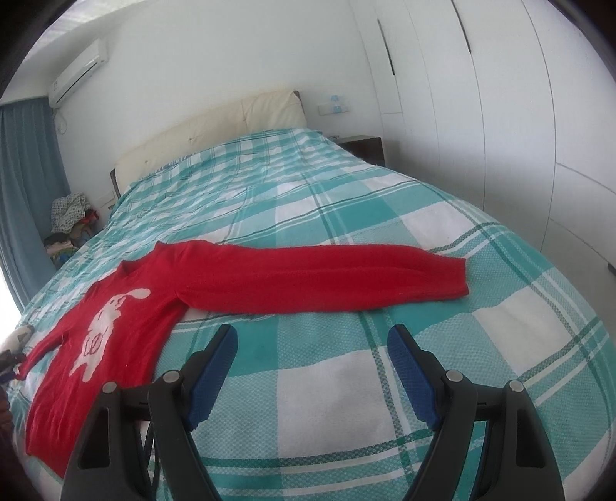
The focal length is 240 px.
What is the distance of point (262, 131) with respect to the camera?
1.40m

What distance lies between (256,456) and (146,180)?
1.85m

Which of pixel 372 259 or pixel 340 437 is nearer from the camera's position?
pixel 340 437

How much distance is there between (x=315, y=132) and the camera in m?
1.31

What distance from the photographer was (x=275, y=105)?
137.6 centimetres

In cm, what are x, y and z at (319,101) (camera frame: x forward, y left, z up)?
(153.0, -6.0, 126.8)

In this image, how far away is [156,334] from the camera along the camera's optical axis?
22.7 centimetres

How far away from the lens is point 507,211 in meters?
0.74

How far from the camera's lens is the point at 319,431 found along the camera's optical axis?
0.409 feet

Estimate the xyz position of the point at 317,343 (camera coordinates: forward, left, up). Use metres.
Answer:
(0.188, -0.005, -0.065)

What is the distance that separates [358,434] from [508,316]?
0.510ft

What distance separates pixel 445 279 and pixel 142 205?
1.64 m

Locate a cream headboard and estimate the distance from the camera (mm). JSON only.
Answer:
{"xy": [216, 127], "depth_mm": 1374}

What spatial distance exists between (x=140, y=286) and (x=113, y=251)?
0.55 metres

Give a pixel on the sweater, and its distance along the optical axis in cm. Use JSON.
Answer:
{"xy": [127, 308], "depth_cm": 29.5}

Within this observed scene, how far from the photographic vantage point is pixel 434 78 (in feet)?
2.73

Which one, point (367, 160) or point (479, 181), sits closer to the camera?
point (479, 181)

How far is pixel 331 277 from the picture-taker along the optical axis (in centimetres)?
24.7

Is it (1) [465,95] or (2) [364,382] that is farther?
(1) [465,95]
